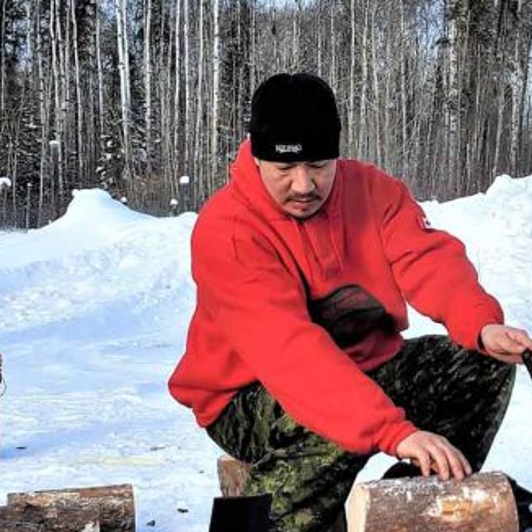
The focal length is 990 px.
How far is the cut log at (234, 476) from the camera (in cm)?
372.3
